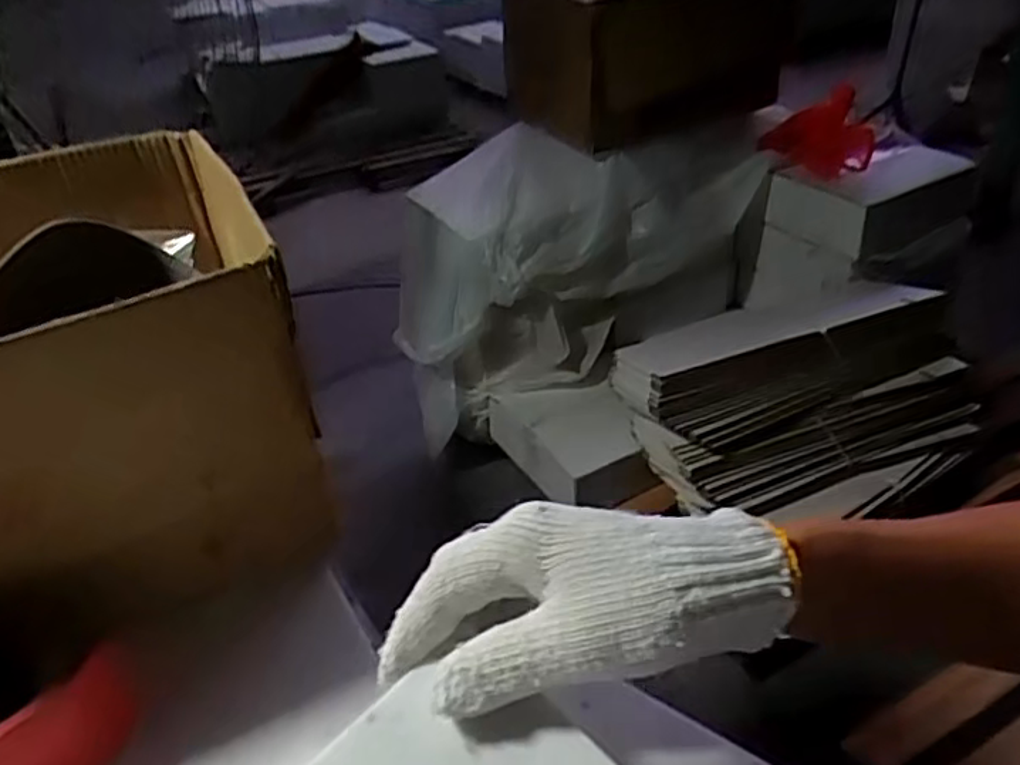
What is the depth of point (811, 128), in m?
1.505
